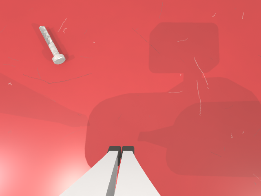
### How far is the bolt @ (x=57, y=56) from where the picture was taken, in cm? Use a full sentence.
The bolt @ (x=57, y=56) sits 15.2cm from the camera.

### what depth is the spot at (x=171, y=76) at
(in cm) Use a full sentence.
The spot at (x=171, y=76) sits 16.7cm from the camera.

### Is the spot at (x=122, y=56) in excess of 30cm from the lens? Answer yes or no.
no

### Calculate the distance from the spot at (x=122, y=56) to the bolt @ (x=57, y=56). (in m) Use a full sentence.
The vector from the spot at (x=122, y=56) to the bolt @ (x=57, y=56) has a length of 0.064m.

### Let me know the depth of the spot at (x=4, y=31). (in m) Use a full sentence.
The spot at (x=4, y=31) lies at roughly 0.166m from the camera.

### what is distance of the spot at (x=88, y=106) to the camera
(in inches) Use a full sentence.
The spot at (x=88, y=106) lies at roughly 6.2in from the camera.

